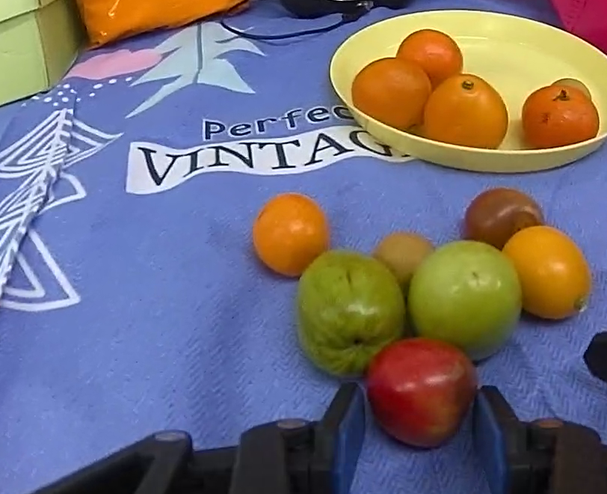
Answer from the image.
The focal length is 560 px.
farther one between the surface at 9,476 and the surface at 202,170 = surface at 202,170
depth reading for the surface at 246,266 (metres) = 0.222
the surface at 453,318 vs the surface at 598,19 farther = surface at 598,19
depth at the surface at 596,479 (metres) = 0.073
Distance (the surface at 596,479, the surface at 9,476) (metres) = 0.172
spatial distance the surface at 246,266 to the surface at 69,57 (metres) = 0.316
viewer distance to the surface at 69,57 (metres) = 0.423
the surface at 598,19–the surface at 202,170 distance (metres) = 0.303
